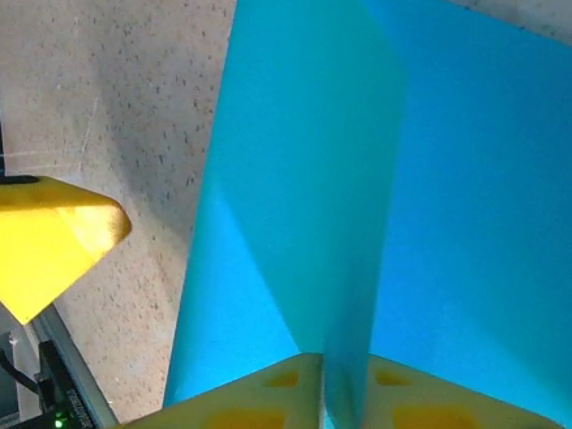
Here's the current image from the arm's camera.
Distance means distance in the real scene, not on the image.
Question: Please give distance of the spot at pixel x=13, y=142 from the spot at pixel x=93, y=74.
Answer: 10.2 inches

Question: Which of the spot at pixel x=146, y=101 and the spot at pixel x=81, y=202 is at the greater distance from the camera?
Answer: the spot at pixel x=146, y=101

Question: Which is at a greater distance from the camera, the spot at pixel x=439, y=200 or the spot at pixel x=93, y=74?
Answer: the spot at pixel x=93, y=74

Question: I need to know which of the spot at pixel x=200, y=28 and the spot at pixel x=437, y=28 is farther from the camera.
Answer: the spot at pixel x=200, y=28

